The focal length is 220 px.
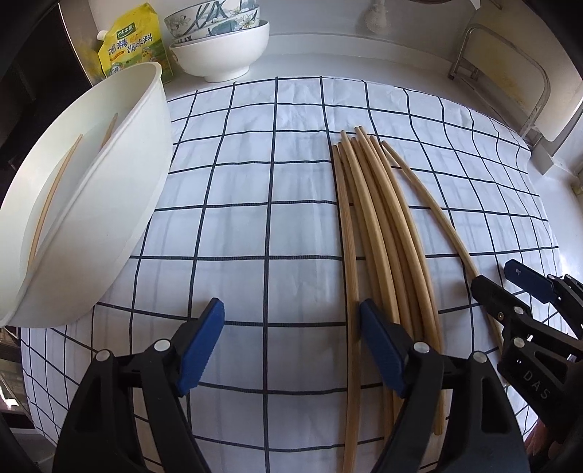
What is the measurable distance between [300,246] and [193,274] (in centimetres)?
6.9

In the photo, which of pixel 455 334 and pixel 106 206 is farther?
pixel 455 334

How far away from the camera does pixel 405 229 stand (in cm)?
12.9

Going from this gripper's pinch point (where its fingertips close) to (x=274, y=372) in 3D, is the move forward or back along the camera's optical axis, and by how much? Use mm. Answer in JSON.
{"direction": "back", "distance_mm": 24}

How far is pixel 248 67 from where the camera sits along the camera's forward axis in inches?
9.54

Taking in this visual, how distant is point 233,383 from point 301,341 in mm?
46

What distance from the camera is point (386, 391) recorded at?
0.10 m

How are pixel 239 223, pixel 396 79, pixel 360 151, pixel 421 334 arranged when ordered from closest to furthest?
1. pixel 421 334
2. pixel 239 223
3. pixel 360 151
4. pixel 396 79

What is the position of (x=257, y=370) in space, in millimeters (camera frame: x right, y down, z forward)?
(-19, 69, 107)

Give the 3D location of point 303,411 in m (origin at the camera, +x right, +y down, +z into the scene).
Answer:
(0.007, 0.091, 0.097)

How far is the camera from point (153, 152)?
11.8 centimetres

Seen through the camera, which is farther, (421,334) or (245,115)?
(245,115)

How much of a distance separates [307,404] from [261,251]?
0.309ft

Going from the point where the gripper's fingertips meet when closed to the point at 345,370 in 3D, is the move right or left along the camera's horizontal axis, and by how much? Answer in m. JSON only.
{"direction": "right", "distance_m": 0.030}

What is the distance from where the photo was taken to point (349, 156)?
0.16 m

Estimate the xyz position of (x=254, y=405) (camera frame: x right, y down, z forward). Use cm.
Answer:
(-2.0, 8.9, 9.8)

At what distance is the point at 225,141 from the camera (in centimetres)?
17.5

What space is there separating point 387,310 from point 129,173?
0.16m

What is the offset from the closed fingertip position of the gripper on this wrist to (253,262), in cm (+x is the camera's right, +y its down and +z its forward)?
(-2.2, -2.4, 0.1)

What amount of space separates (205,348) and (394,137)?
0.22 meters

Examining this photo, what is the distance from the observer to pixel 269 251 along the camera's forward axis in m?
0.13

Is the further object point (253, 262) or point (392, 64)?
point (392, 64)

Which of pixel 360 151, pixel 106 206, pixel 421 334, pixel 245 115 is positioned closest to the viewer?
pixel 106 206

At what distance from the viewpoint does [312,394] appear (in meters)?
0.10

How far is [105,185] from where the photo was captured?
79 mm

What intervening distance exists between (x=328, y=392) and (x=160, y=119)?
7.98 inches

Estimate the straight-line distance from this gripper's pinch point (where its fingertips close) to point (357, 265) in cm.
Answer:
4.6
